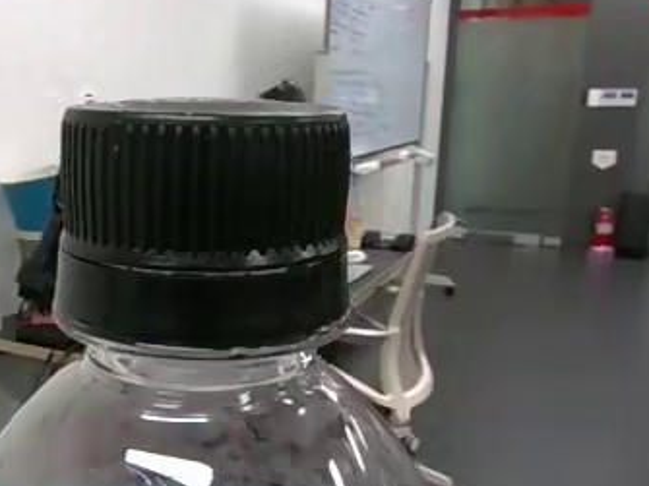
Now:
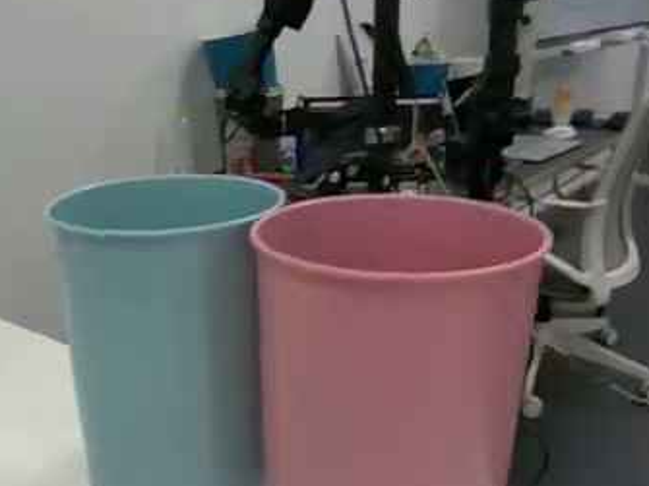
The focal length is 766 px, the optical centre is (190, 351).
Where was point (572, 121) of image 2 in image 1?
[362, 243]
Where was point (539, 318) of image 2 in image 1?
hidden
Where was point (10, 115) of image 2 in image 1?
out of view
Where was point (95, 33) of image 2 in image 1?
out of view
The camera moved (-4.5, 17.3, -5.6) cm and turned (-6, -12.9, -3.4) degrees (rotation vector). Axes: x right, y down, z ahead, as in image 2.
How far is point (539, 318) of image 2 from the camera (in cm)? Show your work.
Match in image 1: hidden, so can't triangulate
Depth by eye ≈ 246.4 cm
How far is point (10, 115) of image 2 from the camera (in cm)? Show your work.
Match in image 1: out of view, so can't triangulate
Depth by eye ≈ 170.2 cm
